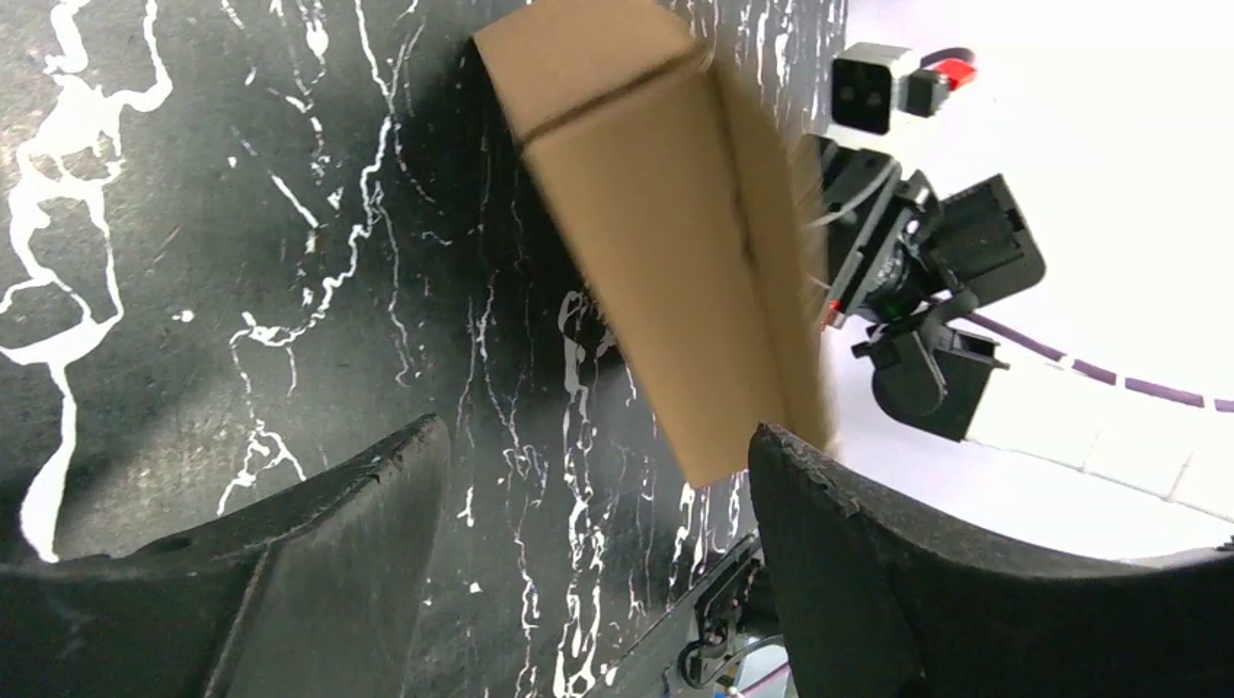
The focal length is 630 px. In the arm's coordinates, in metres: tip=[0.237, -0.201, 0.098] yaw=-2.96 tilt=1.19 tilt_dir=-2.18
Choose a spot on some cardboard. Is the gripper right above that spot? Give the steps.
Cardboard: pixel (645, 134)
Spot straight below the gripper: (353, 390)
Gap right in the picture ~ 0.036 m
Gap up in the picture ~ 0.074 m
Picture right, in the arm's axes = (cos(yaw), sin(yaw)) = (cos(-2.96), sin(-2.96)) = (-0.984, -0.181)
Picture up, in the arm's axes = (-sin(yaw), cos(yaw)) = (0.181, -0.984)
Move = gap right * picture right + gap up * picture up = 0.036 * (-0.984, -0.181) + 0.074 * (0.181, -0.984) = (-0.022, -0.079) m
Goal = tip + move = (0.237, -0.201) + (-0.022, -0.079) = (0.215, -0.280) m
Distance to move = sqrt((-0.022)**2 + (-0.079)**2) = 0.082 m
Lined up (within 0.02 m)? 0.082 >= 0.02, so no
